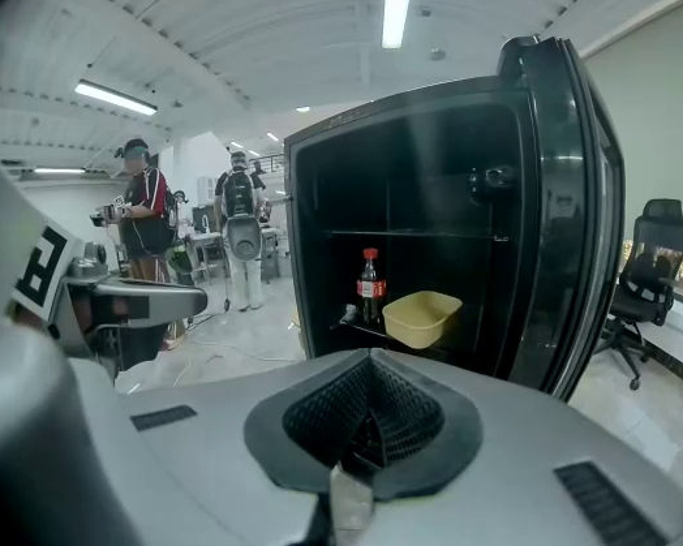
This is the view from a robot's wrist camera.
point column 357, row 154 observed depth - 0.3 m.
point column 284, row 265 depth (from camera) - 3.3 m.
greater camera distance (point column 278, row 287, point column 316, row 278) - Point column 278, row 287.
